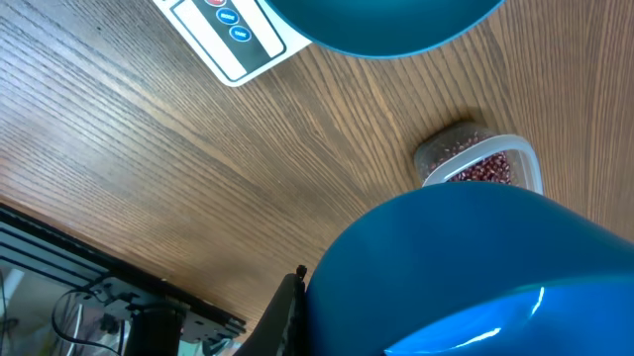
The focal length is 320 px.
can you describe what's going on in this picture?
the camera looks down at a wood-grain table with a white device with buttons near the top, a blue rounded item over it, and a clear container of small dark red pieces on the right. a big shiny blue object fills the lower right, next to a bit of black hardware. past the table's edge at the lower left there's a dark frame and some cables.

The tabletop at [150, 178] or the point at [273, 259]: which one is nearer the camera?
the tabletop at [150, 178]

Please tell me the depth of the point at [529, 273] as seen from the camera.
0.054 m

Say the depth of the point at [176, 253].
0.408 m

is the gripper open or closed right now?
can't tell, it's mostly hidden

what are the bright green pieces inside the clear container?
the pieces in the clear container are dark red, not green, and look like small beans or beads.

